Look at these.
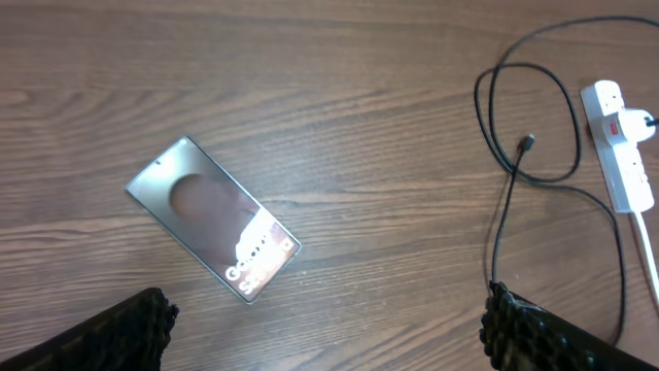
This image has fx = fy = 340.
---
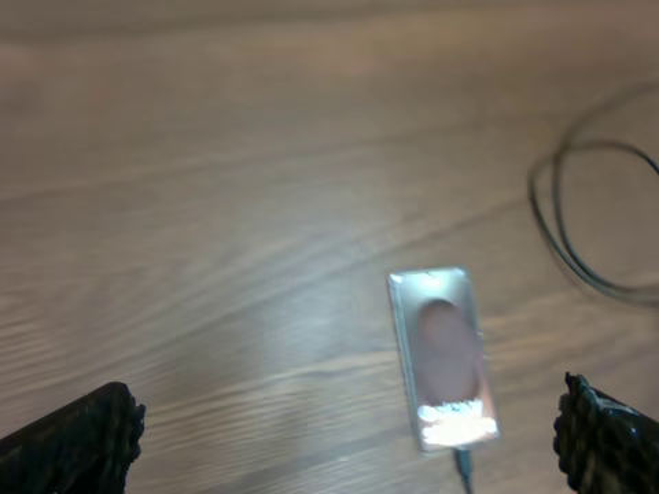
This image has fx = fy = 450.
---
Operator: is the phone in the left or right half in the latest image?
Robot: right
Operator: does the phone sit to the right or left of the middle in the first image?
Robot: left
